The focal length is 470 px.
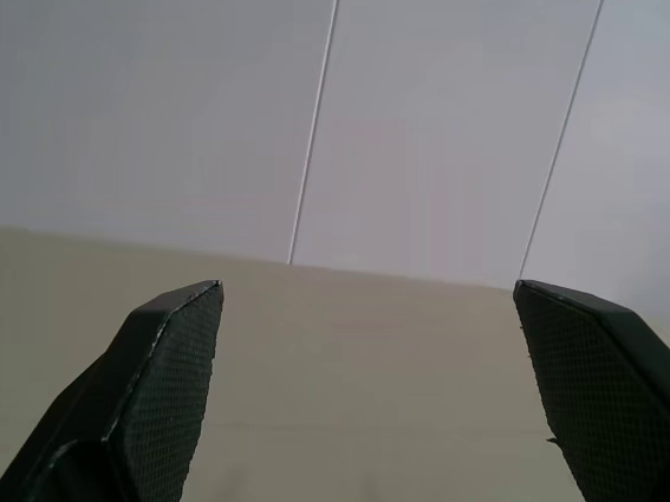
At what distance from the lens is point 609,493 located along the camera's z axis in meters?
0.070

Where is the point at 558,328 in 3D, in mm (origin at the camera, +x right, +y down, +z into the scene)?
(41, 14, 85)

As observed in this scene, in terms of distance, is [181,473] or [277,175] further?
[277,175]

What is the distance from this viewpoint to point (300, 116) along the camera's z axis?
616 mm

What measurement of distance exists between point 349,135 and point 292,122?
80mm

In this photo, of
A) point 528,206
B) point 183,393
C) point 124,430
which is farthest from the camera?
point 528,206

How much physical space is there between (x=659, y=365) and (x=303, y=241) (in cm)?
60.7

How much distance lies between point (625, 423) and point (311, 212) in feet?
1.963

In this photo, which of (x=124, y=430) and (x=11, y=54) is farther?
(x=11, y=54)

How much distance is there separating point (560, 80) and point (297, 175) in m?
0.421

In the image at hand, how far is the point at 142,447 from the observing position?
6.3cm

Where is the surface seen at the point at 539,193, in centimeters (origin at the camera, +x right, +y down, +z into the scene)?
(32.2, -9.2, 73.4)

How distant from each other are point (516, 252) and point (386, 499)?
1.903ft

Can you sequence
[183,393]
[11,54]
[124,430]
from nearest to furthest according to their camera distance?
[124,430] < [183,393] < [11,54]

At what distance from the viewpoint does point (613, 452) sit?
0.069 metres

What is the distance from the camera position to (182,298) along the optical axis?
0.278 ft

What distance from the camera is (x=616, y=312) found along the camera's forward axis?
2.96 inches

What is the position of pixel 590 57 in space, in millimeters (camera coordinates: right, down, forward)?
(381, -290, 688)

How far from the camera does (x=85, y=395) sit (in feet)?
0.202

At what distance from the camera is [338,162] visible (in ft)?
2.111

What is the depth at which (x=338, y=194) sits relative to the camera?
2.151 ft

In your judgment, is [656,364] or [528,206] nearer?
[656,364]

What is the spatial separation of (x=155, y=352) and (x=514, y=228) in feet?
2.438
